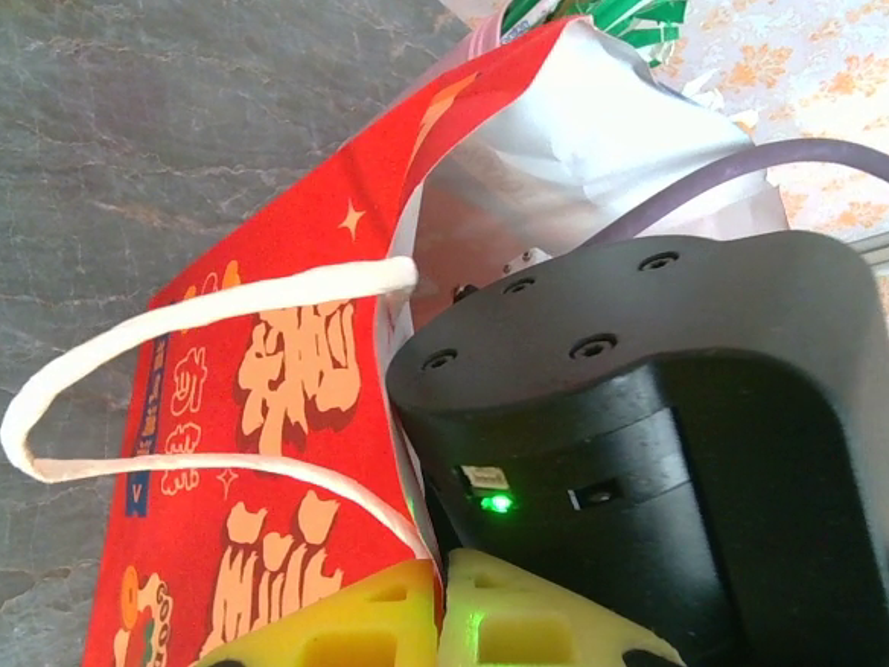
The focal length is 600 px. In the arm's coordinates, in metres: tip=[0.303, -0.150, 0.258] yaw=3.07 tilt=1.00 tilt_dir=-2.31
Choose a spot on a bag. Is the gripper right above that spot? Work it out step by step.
Bag: at (270, 492)
Where the gripper would land: (450, 585)
Gap right in the image ≈ 0.005 m (measured parallel to the ground, though from here the point appears left of the landing spot)
Gap up in the image ≈ 0.017 m
Image right, in the arm's axes = (cos(yaw), sin(yaw)) = (cos(3.07), sin(3.07)) = (-0.997, 0.072)
Image up, in the arm's axes = (-sin(yaw), cos(yaw)) = (-0.072, -0.997)
Move = gap right × image right + gap up × image up = 0.005 × (-0.997, 0.072) + 0.017 × (-0.072, -0.997) = (-0.006, -0.017) m
Target = tip + move = (0.303, -0.150) + (-0.006, -0.017) = (0.297, -0.167) m
Distance to move = √((-0.006)² + (-0.017)²) = 0.018 m
Lined up (within 0.02 m)? 0.018 < 0.02, so yes
